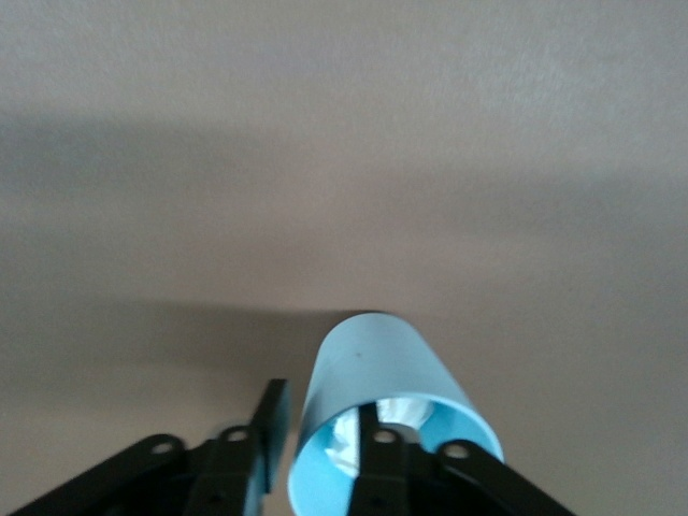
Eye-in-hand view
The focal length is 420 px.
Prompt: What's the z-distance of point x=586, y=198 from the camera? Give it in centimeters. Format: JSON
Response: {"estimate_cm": 20.7}

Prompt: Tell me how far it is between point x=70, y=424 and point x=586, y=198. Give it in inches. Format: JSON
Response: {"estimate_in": 11.8}

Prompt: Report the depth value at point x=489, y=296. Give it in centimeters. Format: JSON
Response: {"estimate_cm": 22.1}

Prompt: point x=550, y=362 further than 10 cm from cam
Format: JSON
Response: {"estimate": true}

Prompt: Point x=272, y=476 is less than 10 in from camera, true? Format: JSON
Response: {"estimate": true}

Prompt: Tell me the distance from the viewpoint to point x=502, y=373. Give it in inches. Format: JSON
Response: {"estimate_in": 9.4}

